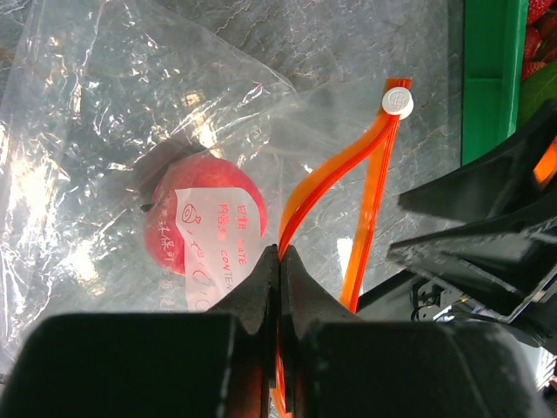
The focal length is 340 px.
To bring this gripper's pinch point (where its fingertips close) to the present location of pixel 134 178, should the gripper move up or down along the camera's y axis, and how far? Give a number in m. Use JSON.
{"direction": "up", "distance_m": 0.041}

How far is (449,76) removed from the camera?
1.144 feet

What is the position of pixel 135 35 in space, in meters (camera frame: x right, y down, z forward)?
(-0.093, -0.110, 0.212)

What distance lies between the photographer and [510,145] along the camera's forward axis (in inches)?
8.81

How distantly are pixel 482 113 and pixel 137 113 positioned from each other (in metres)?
0.327

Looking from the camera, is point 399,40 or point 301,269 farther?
point 399,40

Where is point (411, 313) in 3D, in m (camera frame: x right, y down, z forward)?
(0.171, 0.139, 0.456)

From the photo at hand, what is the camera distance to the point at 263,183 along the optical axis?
28.8cm

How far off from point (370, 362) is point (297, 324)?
4.2 cm

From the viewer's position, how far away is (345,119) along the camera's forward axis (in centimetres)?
30.7

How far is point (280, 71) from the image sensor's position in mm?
264

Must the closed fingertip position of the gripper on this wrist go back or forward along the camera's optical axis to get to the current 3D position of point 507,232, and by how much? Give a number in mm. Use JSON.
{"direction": "forward", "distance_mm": 30}

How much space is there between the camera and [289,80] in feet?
0.884

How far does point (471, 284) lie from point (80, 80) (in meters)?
0.274

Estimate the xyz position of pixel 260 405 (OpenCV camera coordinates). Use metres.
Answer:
(-0.005, 0.040, 0.070)

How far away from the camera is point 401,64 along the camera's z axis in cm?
31.6

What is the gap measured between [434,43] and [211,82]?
0.225 metres

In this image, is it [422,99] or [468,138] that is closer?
[422,99]

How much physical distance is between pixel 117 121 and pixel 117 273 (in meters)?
0.112

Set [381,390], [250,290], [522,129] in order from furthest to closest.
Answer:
[522,129] > [250,290] > [381,390]

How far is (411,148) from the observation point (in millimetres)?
357

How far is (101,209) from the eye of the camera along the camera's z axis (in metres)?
0.236

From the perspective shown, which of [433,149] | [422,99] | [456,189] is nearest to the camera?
[456,189]

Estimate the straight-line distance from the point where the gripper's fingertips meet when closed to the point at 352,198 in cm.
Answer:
20.6

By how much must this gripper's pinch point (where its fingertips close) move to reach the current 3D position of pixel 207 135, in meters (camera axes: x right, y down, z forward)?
(-0.055, -0.074, 0.104)

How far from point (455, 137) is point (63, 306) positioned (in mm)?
410

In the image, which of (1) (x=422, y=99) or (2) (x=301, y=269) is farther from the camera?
(1) (x=422, y=99)
